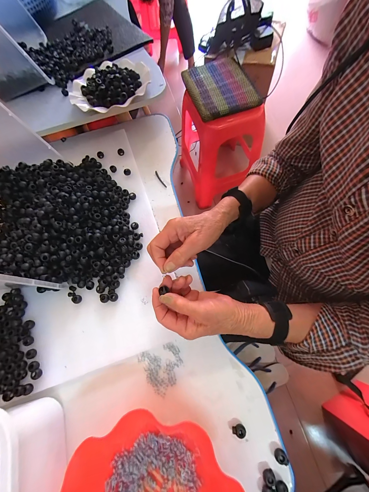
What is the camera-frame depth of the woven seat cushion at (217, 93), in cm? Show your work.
Edge pixels: (191, 99), (249, 78)
Actual size across the line of sight ≈ 24.4 cm
Apparent size = √((249 - 191)² + (99 - 78)²) = 62 px
Focal length ≈ 200 px
Depth = focal length · actual size / apparent size = 200 · 24.4 / 62 = 78.7 cm
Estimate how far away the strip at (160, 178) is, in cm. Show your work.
Edge pixels: (154, 171), (166, 188)
Actual size across the line of sight ≈ 4.8 cm
Apparent size = √((166 - 154)² + (188 - 171)²) = 21 px
Depth = focal length · actual size / apparent size = 200 · 4.8 / 21 = 45.7 cm
